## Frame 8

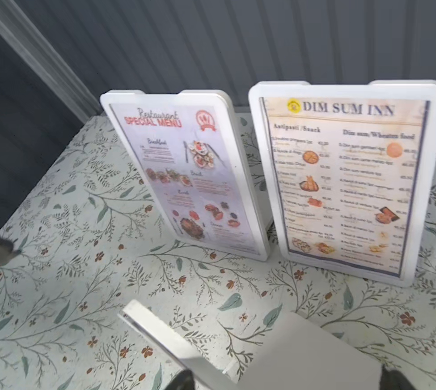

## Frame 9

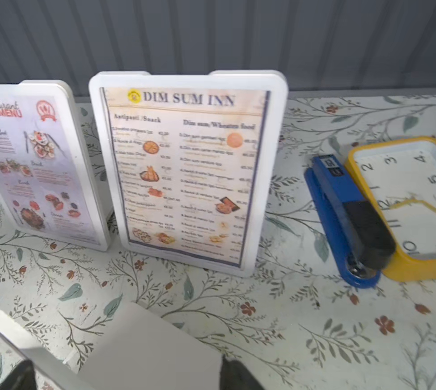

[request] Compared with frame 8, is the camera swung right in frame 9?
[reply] Yes
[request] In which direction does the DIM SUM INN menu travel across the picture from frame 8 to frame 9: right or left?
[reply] Left
